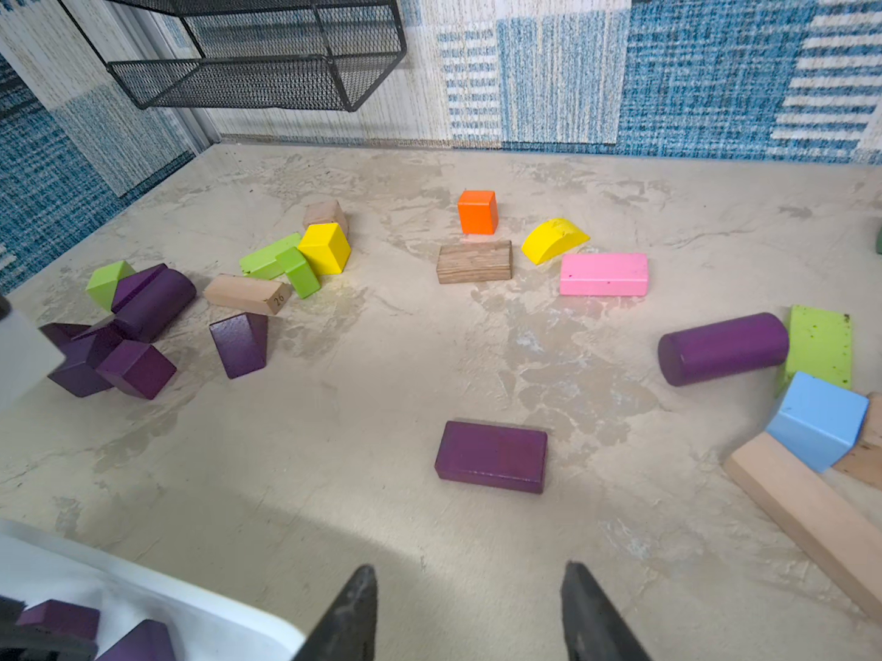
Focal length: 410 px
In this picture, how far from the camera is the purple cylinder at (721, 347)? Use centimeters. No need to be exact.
23 cm
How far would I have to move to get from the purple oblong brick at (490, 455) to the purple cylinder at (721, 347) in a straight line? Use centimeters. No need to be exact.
14 cm
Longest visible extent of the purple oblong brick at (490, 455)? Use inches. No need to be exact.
2 in
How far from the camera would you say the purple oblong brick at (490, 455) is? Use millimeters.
226 mm
